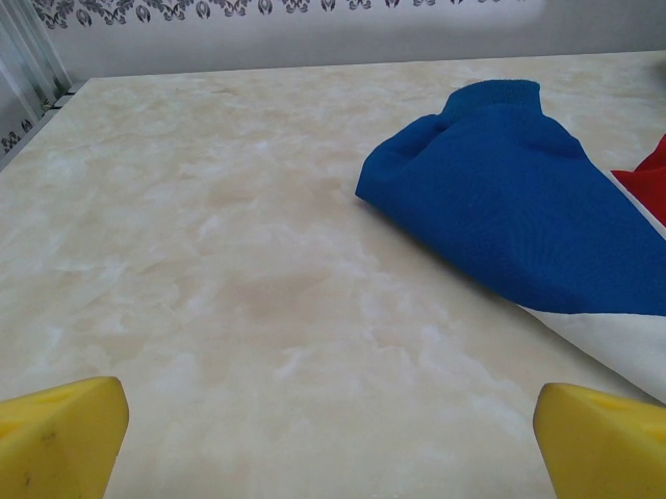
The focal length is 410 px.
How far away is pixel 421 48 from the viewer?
1.338 ft

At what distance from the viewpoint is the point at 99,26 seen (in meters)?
0.403

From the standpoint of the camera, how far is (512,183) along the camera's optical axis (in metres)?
0.205

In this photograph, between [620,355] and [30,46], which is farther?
[30,46]

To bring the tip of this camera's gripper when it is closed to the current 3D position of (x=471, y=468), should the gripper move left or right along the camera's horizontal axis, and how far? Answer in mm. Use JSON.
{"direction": "right", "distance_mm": 52}

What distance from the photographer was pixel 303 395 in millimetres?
169

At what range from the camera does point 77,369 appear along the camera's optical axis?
0.183m

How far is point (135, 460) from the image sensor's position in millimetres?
155

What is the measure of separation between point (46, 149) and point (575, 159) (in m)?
0.369

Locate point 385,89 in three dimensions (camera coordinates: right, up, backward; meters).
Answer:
(0.050, 0.138, -0.345)

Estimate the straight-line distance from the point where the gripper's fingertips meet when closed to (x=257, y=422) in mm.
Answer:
81

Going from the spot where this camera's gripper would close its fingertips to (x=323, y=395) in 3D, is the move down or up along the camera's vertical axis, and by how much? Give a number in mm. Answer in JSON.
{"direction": "down", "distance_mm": 24}

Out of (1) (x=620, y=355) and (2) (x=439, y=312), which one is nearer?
(1) (x=620, y=355)

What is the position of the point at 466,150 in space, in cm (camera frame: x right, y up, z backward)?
(7.6, 5.6, -22.1)

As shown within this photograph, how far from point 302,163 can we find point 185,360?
15.3 centimetres

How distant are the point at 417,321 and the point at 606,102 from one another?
256mm

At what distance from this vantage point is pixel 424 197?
20.9cm

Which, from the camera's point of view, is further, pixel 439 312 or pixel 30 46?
pixel 30 46

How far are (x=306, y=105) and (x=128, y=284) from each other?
0.664ft

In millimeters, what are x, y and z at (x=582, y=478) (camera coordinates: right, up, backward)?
(49, -43, -78)

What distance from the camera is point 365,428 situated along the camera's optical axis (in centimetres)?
15.8

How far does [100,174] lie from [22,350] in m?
0.140

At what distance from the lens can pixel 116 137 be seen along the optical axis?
32.0 centimetres

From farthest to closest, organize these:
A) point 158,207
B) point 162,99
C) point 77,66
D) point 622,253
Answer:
1. point 77,66
2. point 162,99
3. point 158,207
4. point 622,253

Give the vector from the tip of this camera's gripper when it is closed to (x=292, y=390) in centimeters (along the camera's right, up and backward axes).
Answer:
(-1.5, -2.3, -7.7)

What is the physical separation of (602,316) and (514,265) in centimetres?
3.7

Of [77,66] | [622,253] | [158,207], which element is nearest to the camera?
[622,253]
